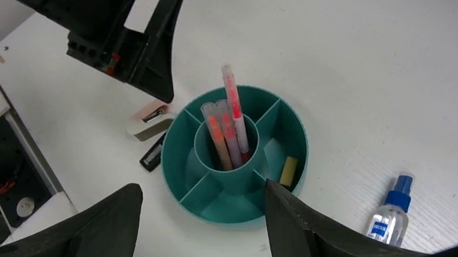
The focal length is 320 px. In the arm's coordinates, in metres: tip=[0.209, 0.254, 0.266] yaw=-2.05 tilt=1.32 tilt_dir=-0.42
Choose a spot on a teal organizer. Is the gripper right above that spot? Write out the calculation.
Teal organizer: pixel (220, 197)
Going straight down, the gripper lands at: (260, 251)
Gap right in the image ≈ -0.038 m
Gap up in the image ≈ 0.059 m
Image right, in the arm's axes = (cos(yaw), sin(yaw)) = (cos(-2.05), sin(-2.05)) = (-0.461, -0.887)
Image up, in the arm's axes = (-sin(yaw), cos(yaw)) = (0.887, -0.461)
Move = gap right * image right + gap up * image up = -0.038 * (-0.461, -0.887) + 0.059 * (0.887, -0.461) = (0.070, 0.007) m
New position = tip + move = (0.209, 0.254) + (0.070, 0.007) = (0.279, 0.261) m
Distance to move = sqrt(0.070^2 + 0.007^2) = 0.070 m
Lined up (within 0.02 m)? 0.070 >= 0.02, so no
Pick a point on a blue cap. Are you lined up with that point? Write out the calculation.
Blue cap: pixel (398, 197)
Going straight down, the gripper lands at: (260, 251)
Gap right in the image ≈ 0.150 m
Gap up in the image ≈ 0.044 m
Image right, in the arm's axes = (cos(yaw), sin(yaw)) = (cos(-2.05), sin(-2.05)) = (-0.461, -0.887)
Image up, in the arm's axes = (-sin(yaw), cos(yaw)) = (0.887, -0.461)
Move = gap right * image right + gap up * image up = 0.150 * (-0.461, -0.887) + 0.044 * (0.887, -0.461) = (-0.030, -0.153) m
New position = tip + move = (0.209, 0.254) + (-0.030, -0.153) = (0.179, 0.101) m
Distance to move = sqrt((-0.030)^2 + (-0.153)^2) = 0.156 m
Lined up (within 0.02 m)? 0.156 >= 0.02, so no
